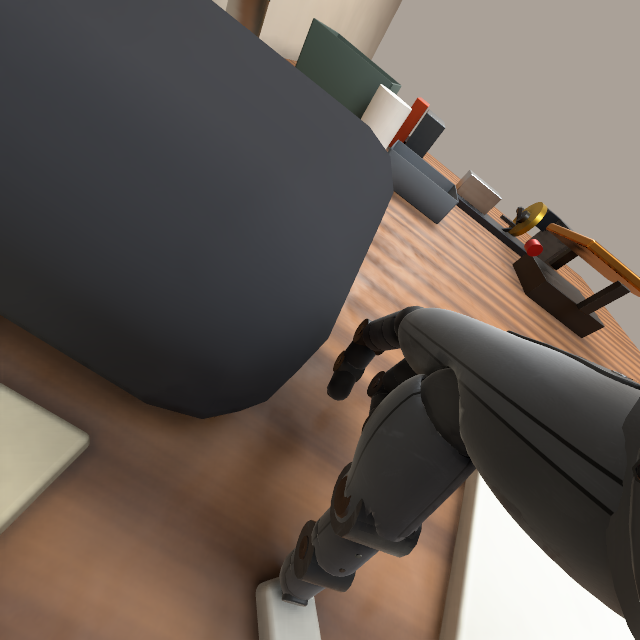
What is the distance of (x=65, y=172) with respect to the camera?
2.88 inches

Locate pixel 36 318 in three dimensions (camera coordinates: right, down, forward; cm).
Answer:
(-9.6, -0.1, 9.8)

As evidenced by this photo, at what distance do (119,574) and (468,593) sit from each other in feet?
0.58

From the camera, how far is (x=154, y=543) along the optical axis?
4.80 inches

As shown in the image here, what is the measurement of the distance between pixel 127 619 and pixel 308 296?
0.14m

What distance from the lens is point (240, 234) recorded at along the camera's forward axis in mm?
80

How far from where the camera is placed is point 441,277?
18.36 inches

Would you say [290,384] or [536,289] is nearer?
[290,384]

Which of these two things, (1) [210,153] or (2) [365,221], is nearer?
(1) [210,153]

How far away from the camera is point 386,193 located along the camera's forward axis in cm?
20.2

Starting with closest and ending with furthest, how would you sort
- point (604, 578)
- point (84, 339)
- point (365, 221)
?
point (604, 578) < point (84, 339) < point (365, 221)

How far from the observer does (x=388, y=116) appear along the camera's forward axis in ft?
1.65

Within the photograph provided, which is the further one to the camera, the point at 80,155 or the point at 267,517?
the point at 267,517

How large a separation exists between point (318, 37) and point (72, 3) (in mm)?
604

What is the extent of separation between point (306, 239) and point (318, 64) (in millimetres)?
642

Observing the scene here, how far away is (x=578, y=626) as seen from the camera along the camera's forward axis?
7.28 inches

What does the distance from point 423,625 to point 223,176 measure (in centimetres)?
23.2

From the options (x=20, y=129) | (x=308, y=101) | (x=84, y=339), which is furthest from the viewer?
(x=308, y=101)

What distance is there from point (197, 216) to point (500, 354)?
8.6 centimetres

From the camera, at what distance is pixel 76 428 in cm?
12.3

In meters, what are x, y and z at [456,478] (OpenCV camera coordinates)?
(0.037, 0.043, 0.078)

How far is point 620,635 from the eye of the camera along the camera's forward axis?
197 mm

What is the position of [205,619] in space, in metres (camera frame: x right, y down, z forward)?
(-0.046, 0.121, 0.116)
